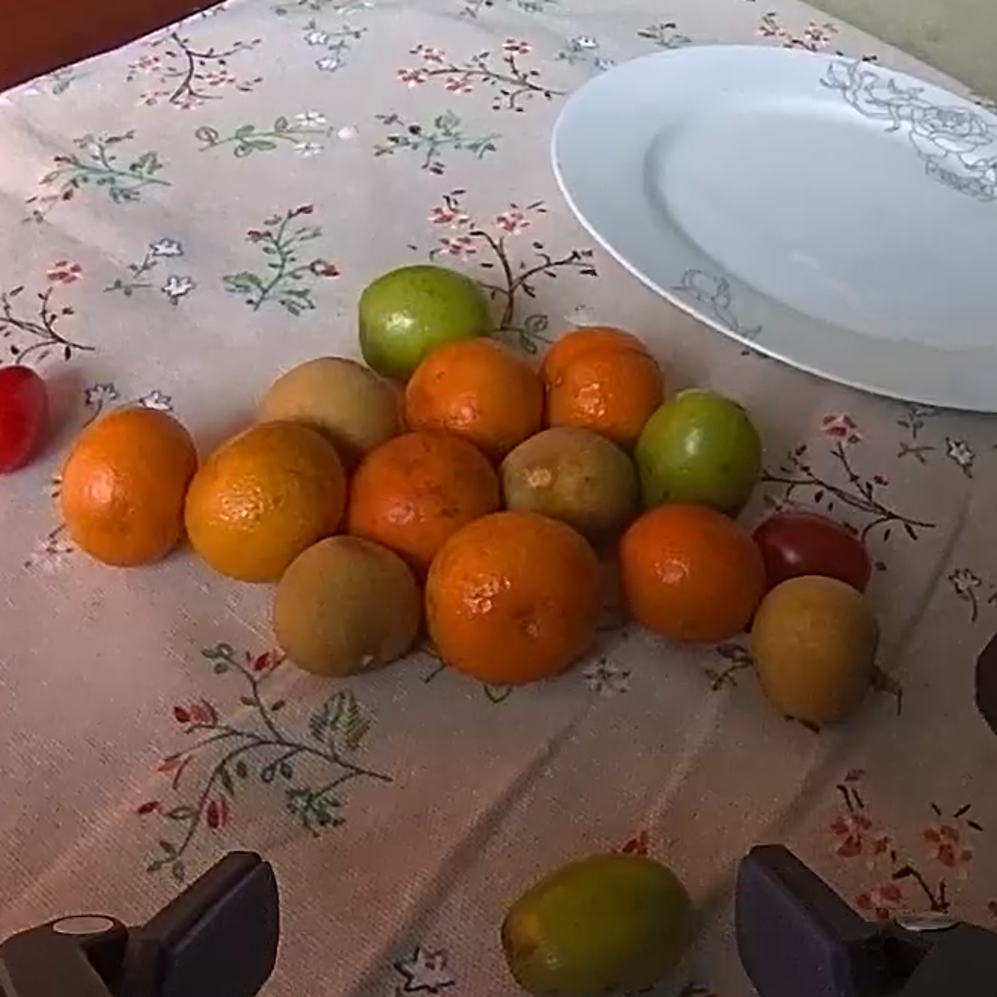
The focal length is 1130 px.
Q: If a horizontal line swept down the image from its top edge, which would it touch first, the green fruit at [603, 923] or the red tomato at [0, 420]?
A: The red tomato.
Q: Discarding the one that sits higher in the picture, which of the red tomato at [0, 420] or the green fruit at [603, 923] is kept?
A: The green fruit.
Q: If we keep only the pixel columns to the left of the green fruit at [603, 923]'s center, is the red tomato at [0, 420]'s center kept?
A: Yes.
